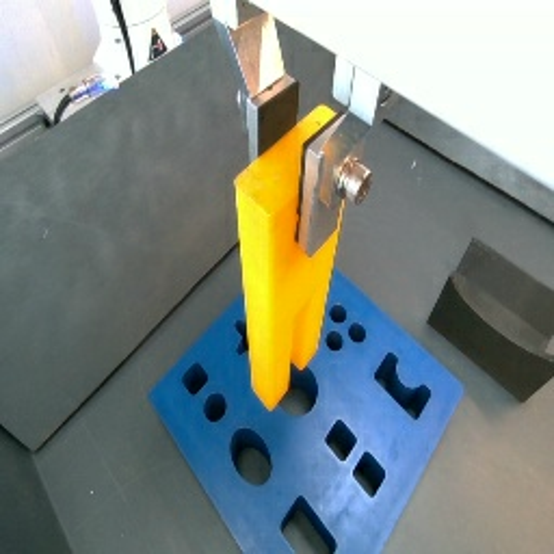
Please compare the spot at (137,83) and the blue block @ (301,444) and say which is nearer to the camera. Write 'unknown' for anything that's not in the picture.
The blue block @ (301,444) is nearer the lens.
